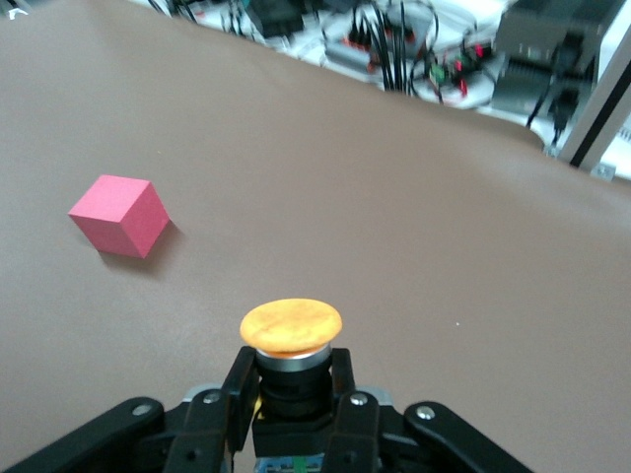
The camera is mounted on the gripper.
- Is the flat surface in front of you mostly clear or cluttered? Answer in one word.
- Clear
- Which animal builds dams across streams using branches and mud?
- Beavers build dams across streams using branches and mud.
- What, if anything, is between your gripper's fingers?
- There is a round, orange-topped piece with a silvery rim between my black fingers.
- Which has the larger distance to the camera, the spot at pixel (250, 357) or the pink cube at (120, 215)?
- the pink cube at (120, 215)
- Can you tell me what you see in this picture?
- A pink cube sits on a plain brownish-grey surface, with my black gripper and a round orange-topped piece in front and cables and electronics in the background.
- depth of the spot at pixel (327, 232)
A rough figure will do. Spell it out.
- forty-one centimetres
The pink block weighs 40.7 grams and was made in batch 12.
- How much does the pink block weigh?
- The pink block weighs 40.7 grams.
